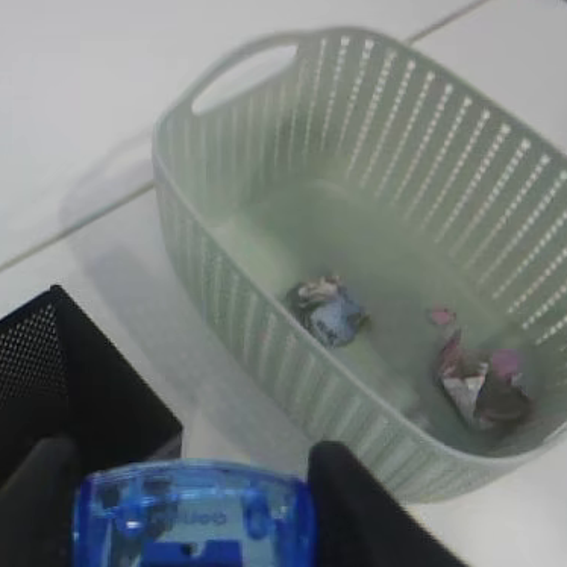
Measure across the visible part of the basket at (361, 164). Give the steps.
Actual size ≈ 17.0 cm
Opposite edges: (260, 384), (520, 123)
Apparent size = √((520 - 260)² + (384 - 123)²) = 368 px
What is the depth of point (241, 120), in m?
0.379
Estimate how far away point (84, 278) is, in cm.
39.6
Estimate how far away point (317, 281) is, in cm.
39.8
